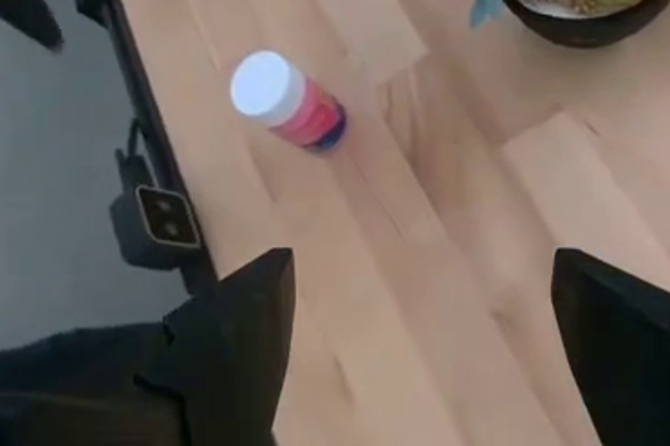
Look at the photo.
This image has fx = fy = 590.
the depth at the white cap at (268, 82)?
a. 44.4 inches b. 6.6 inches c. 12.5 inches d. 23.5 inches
c. 12.5 inches
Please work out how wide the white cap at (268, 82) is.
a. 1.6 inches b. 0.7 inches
a. 1.6 inches
